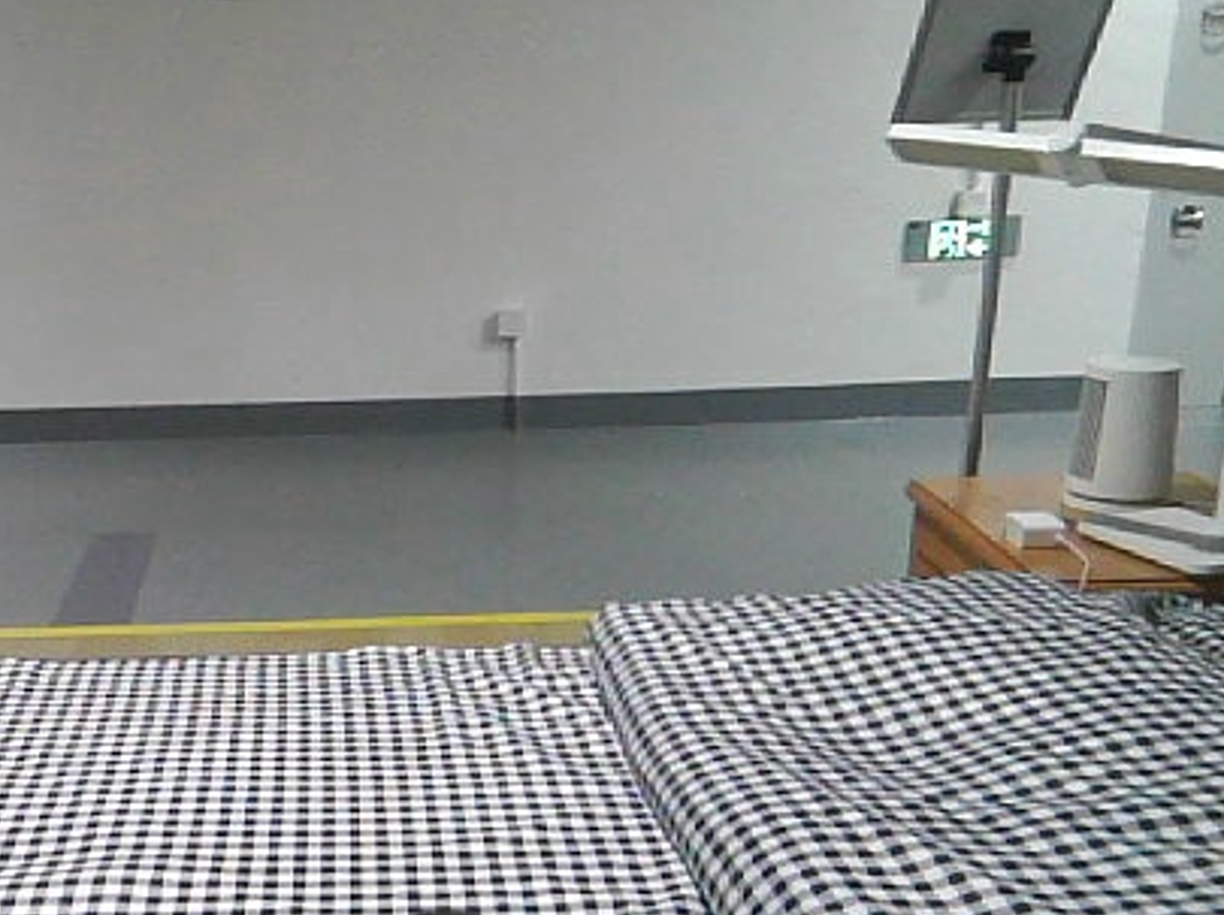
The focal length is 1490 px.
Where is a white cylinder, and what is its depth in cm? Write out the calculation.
Location: (1128, 427)
Edge pixels: (1118, 503), (1126, 358)
Size in the image = √((1126 - 1118)² + (503 - 358)²) = 145 px
Real size ≈ 18.1 cm
Depth = focal length · real size / size in the image = 1490 · 18.1 / 145 = 186.0 cm
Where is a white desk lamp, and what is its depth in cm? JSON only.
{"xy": [1089, 149], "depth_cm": 152.8}
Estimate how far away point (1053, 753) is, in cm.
108.5
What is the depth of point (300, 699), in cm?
142.5
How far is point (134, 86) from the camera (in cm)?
437.4
